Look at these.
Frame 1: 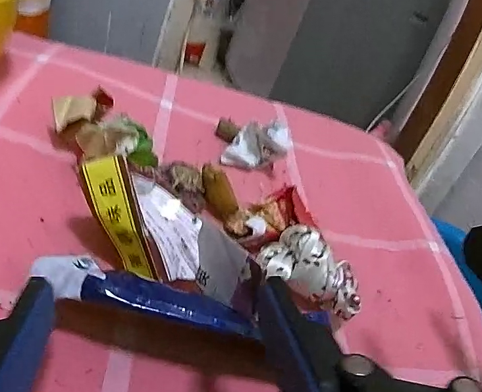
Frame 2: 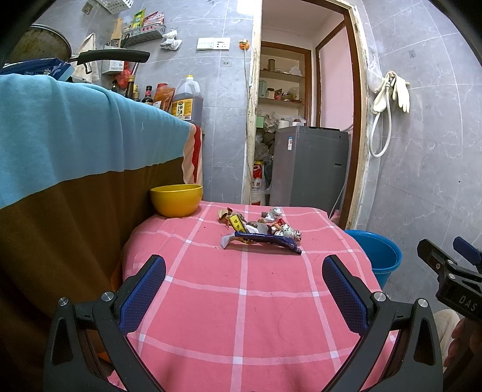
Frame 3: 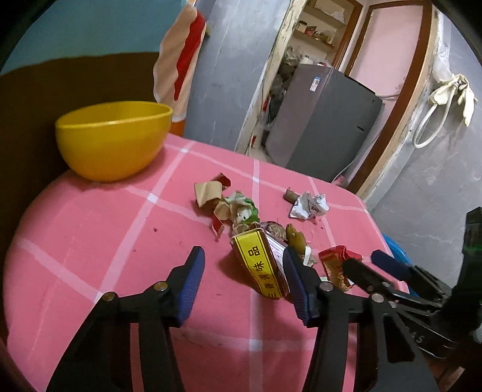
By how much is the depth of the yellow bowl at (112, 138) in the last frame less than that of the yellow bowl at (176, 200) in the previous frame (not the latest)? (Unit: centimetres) 28.0
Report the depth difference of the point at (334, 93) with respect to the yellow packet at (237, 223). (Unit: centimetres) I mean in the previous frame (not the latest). 105.2
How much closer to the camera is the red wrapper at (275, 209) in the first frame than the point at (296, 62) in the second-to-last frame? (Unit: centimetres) 159.1
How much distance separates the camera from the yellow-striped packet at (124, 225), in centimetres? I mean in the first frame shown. 15.9
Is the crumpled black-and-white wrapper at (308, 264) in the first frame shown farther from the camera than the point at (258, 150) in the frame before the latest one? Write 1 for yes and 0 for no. 0
